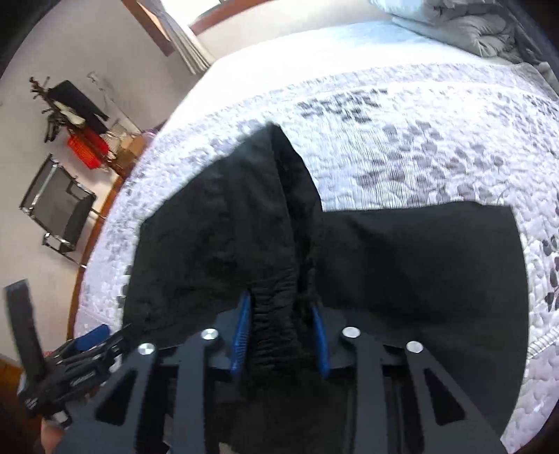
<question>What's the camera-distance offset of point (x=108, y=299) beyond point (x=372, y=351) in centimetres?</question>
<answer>24.0 centimetres</answer>
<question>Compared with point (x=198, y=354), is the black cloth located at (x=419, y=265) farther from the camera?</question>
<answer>yes</answer>
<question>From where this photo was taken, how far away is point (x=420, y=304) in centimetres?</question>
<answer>11.2 centimetres</answer>
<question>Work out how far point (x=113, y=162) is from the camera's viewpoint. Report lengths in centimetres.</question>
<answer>150.3 centimetres</answer>
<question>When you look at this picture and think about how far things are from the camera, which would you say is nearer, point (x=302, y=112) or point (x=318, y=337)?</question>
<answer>point (x=318, y=337)</answer>
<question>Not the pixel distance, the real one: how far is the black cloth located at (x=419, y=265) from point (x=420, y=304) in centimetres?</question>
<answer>2.6 centimetres</answer>
